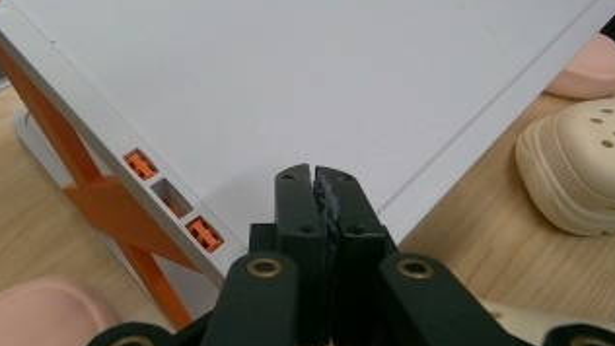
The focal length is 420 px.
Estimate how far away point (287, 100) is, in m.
0.134
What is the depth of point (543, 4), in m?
0.178
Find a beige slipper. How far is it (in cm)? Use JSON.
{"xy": [602, 152], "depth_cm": 28.8}
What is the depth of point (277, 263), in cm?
7.4
